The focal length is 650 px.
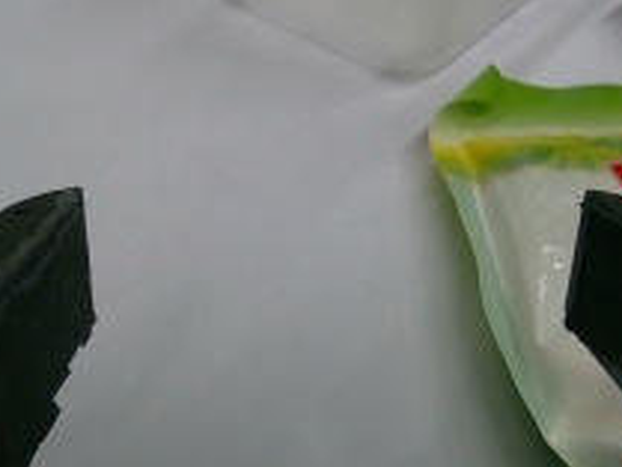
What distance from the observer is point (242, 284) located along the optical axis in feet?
0.659

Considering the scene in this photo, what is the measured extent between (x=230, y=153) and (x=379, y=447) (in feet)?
0.386

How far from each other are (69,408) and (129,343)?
24mm

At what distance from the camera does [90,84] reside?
264mm

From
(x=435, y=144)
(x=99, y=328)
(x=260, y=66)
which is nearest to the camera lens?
(x=99, y=328)

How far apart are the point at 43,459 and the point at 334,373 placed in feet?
0.259

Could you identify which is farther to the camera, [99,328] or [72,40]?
[72,40]

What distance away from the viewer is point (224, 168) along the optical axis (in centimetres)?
23.3

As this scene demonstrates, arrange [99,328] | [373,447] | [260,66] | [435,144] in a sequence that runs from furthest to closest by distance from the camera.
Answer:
[260,66], [435,144], [99,328], [373,447]

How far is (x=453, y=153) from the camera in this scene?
0.226 m

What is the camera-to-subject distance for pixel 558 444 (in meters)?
0.155

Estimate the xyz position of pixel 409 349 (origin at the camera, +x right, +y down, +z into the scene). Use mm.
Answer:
(27, 32, 187)

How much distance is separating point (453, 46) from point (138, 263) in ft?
0.514

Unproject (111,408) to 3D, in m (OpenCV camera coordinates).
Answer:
(-0.054, 0.047, 0.175)

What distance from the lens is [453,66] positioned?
27.3 cm

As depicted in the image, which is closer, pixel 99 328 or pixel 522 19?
pixel 99 328

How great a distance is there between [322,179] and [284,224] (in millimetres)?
25

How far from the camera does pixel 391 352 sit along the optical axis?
18.6cm

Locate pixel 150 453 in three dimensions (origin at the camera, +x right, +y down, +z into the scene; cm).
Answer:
(-4.1, 5.6, 16.7)

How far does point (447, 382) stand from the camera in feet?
0.594

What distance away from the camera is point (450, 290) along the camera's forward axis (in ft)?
0.657

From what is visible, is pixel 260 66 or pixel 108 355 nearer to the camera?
pixel 108 355

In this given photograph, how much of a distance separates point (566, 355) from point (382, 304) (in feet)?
0.169
